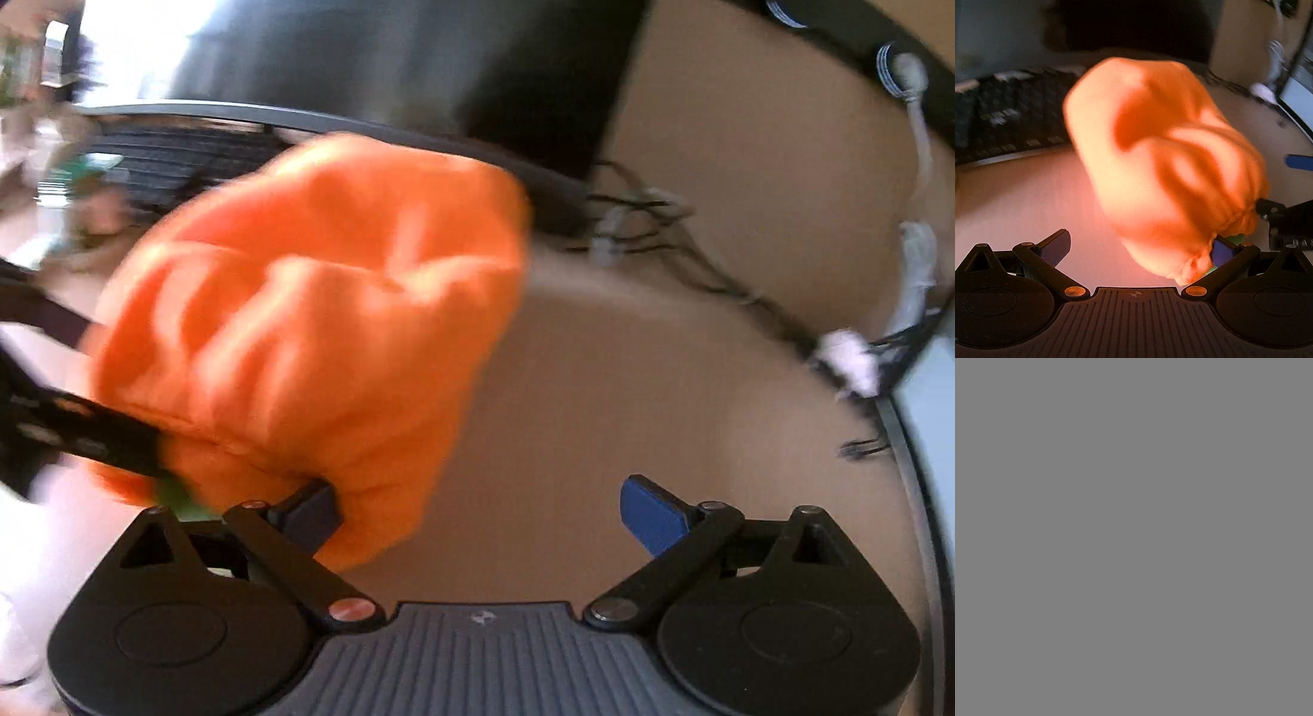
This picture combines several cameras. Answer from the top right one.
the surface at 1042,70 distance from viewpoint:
9.9 inches
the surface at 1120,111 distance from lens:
6.3 inches
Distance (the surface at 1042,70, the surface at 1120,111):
7.3 inches
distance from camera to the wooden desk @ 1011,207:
7.0 inches
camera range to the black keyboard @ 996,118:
8.3 inches
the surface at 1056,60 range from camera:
8.9 inches
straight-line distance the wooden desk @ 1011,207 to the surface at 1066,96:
6.2 inches
